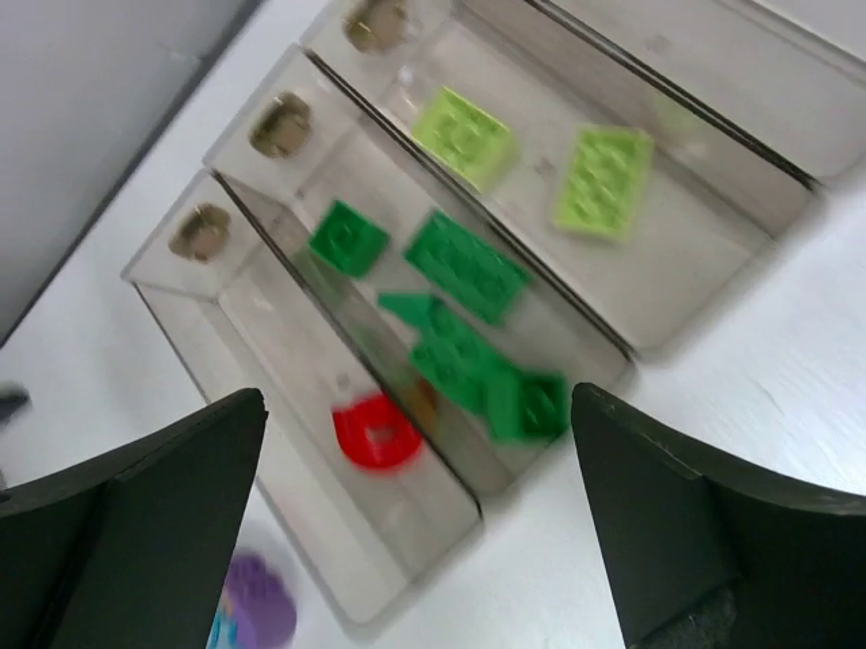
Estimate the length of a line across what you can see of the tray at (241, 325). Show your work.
Actual size ≈ 23.1 cm
Edges: (152, 238), (422, 577)
Apparent size = √((422 - 152)² + (577 - 238)²) = 433 px
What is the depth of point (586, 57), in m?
0.270
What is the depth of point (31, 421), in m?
0.412
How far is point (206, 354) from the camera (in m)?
0.346
